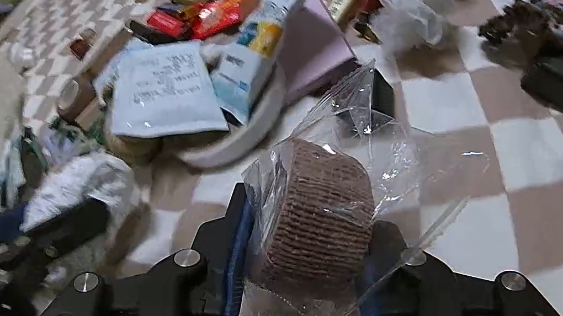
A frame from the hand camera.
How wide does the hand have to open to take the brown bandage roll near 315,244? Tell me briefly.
Edge to edge, the brown bandage roll near 315,244 spans 2.2 centimetres.
